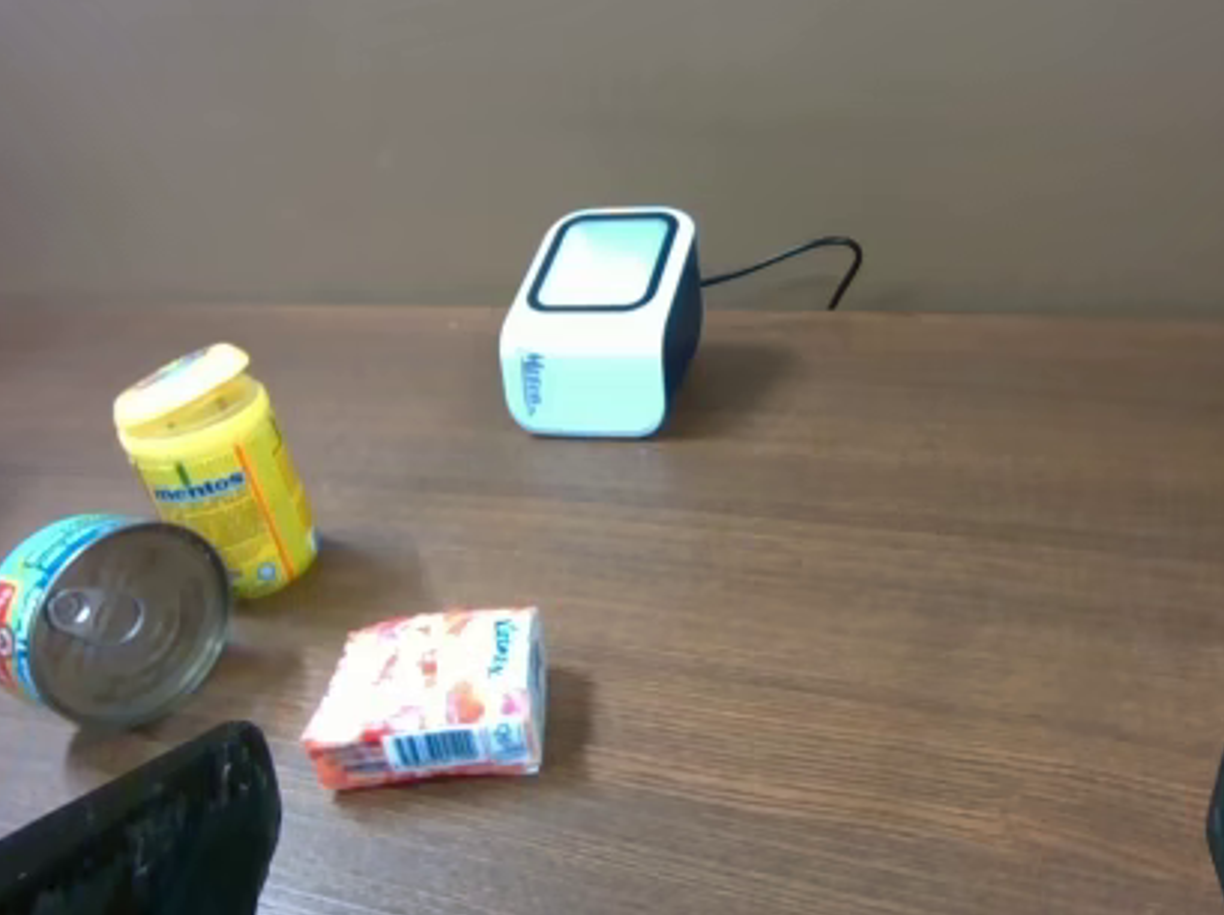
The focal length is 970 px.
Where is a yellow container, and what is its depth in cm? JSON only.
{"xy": [199, 432], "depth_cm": 38.1}
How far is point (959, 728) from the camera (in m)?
0.321
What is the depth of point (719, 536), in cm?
43.0
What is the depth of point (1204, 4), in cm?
50.9
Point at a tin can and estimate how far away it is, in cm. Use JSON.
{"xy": [106, 596], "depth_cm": 33.7}
